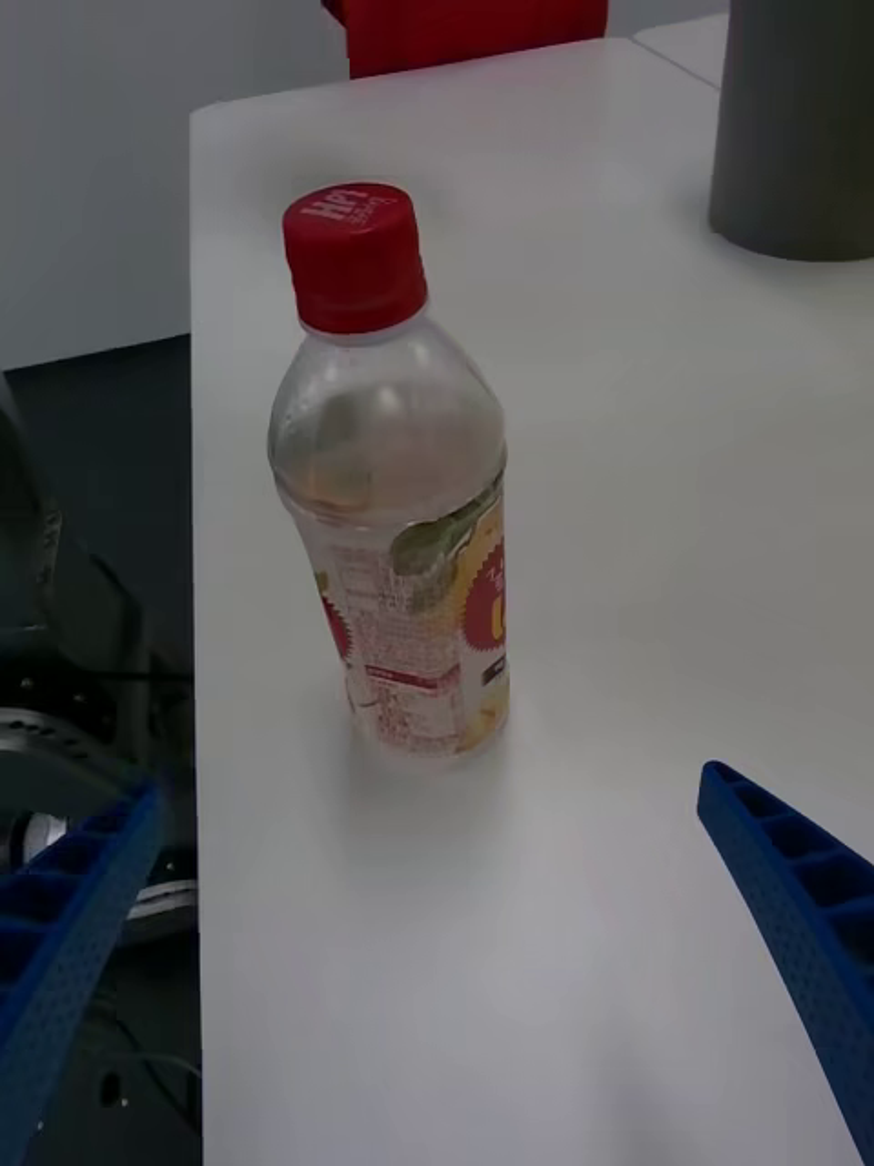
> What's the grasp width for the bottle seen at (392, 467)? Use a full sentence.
The real-world width of the bottle seen at (392, 467) is close to 6.1 centimetres.
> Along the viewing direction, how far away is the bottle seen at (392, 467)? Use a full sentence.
Looking through the camera, the bottle seen at (392, 467) is about 17.2 centimetres away.
